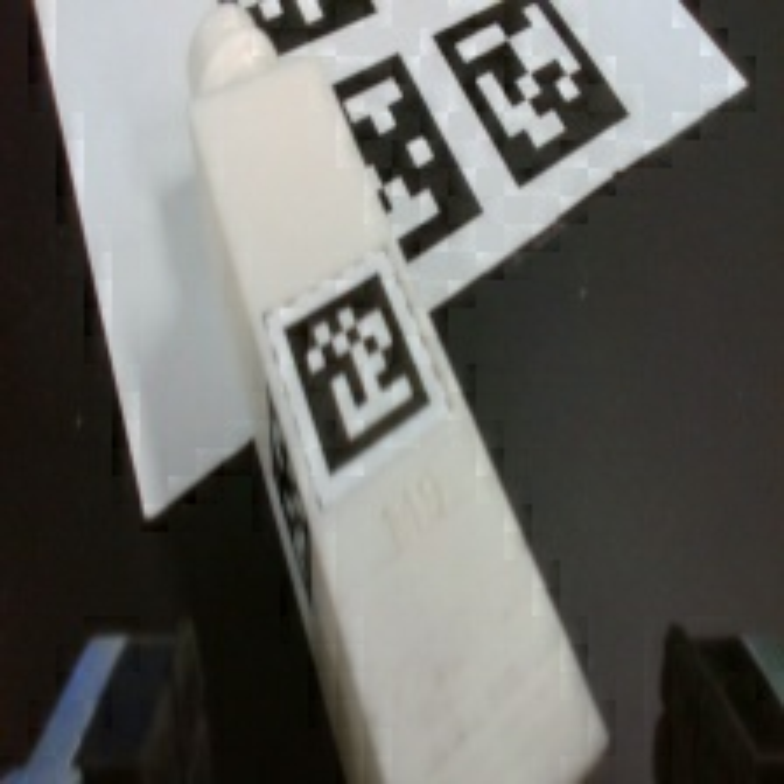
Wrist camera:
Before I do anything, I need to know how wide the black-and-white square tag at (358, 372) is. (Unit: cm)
Around 2.5 cm
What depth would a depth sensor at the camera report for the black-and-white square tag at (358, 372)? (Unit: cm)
Around 9.8 cm
